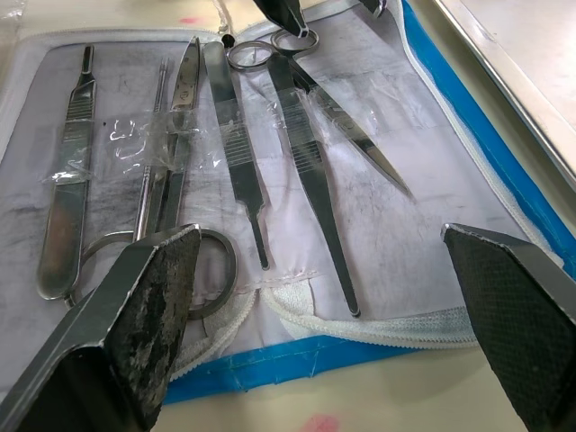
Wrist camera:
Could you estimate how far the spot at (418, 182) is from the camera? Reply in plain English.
From where the picture was taken, the spot at (418, 182) is about 11.2 cm away.
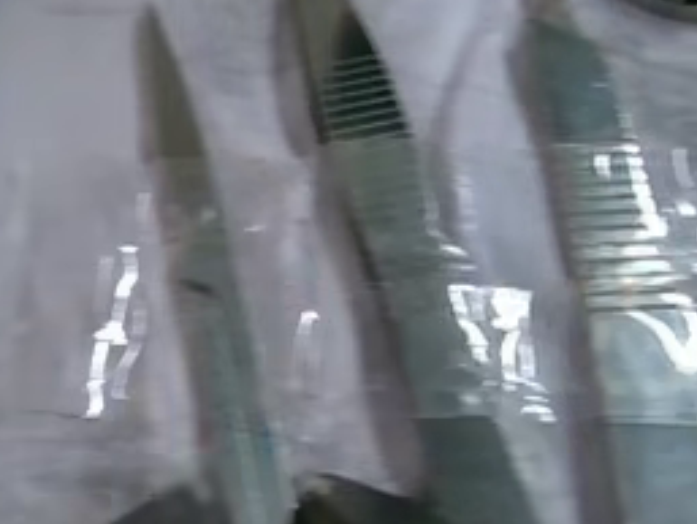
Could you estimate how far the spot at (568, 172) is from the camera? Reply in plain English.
From where the picture was taken, the spot at (568, 172) is about 13.0 cm away.
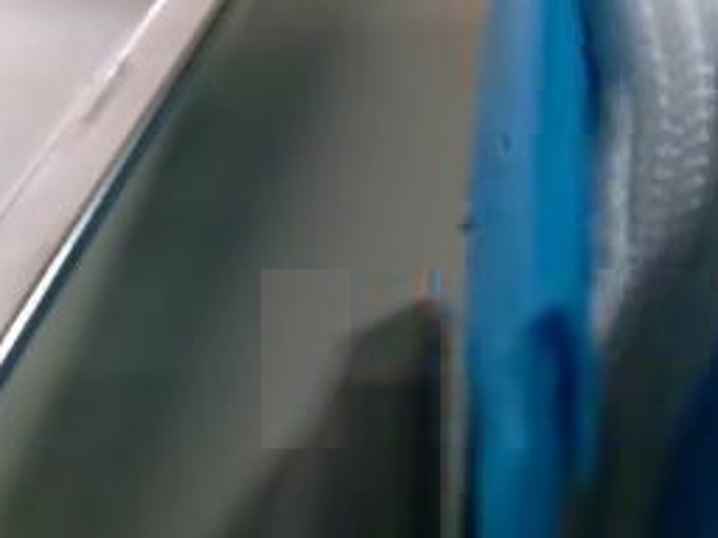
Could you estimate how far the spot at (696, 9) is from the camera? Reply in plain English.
From where the picture was taken, the spot at (696, 9) is about 6.9 cm away.
